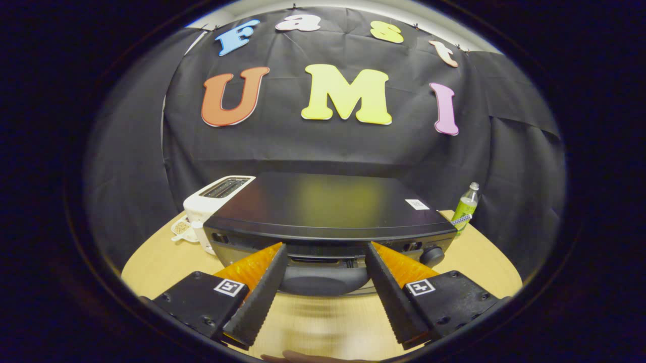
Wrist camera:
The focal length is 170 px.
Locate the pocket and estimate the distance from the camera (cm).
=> Not found.
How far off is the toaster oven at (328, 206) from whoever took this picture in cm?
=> 22.6 cm.
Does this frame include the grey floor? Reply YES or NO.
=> NO.
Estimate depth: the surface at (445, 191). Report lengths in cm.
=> 69.0 cm.
